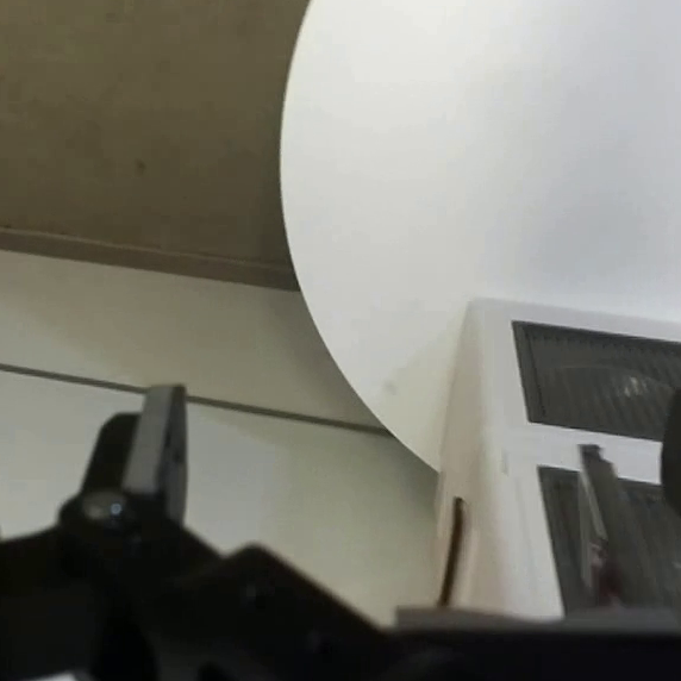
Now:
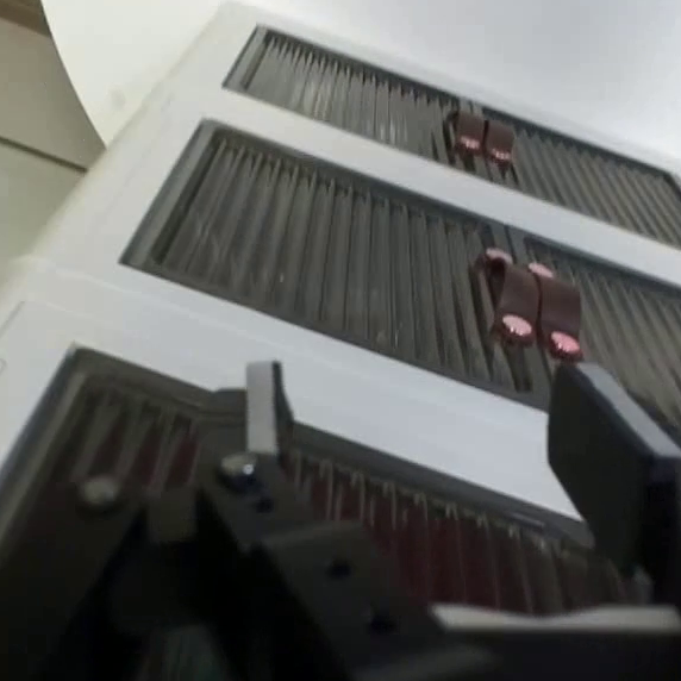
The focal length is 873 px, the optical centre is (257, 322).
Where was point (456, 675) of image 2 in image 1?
on the gripper
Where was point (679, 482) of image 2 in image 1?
on the gripper
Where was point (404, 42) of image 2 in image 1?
[642, 306]
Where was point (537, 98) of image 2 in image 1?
out of view
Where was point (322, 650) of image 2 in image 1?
on the gripper
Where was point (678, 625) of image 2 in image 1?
on the gripper
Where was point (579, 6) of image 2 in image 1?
out of view
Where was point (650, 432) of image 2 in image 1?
on the gripper
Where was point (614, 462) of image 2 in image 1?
on the gripper
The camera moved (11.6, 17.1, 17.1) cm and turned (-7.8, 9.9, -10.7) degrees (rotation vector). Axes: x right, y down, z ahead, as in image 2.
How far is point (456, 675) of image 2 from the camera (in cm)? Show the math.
In image 1: it moves with the camera, so can't triangulate
Depth ≈ 7.8 cm
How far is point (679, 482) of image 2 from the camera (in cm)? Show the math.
In image 1: it moves with the camera, so can't triangulate
Depth ≈ 13.0 cm
